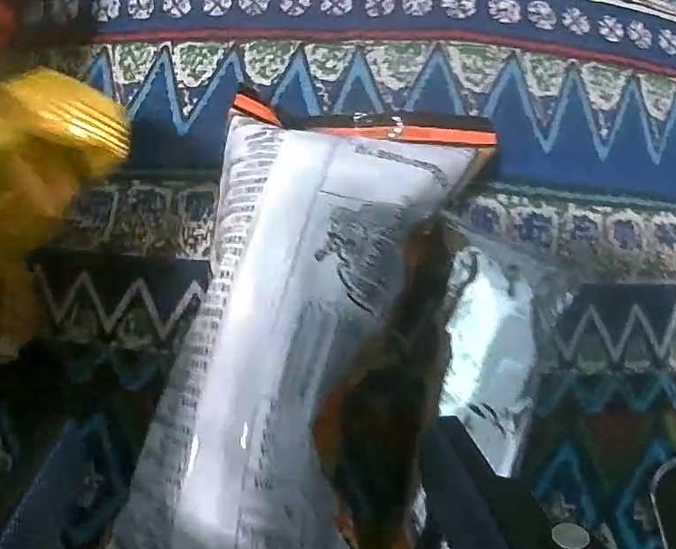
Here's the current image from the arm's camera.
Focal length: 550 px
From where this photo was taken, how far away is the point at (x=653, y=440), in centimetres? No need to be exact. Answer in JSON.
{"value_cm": 15}
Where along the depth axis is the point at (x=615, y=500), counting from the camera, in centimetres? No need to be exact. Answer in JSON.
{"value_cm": 15}
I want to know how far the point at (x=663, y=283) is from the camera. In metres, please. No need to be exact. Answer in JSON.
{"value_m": 0.17}
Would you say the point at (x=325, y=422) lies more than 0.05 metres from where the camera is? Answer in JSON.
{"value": true}
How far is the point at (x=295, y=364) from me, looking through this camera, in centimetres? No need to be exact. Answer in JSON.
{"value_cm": 11}
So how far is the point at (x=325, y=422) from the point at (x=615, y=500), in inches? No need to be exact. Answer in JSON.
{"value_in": 4}
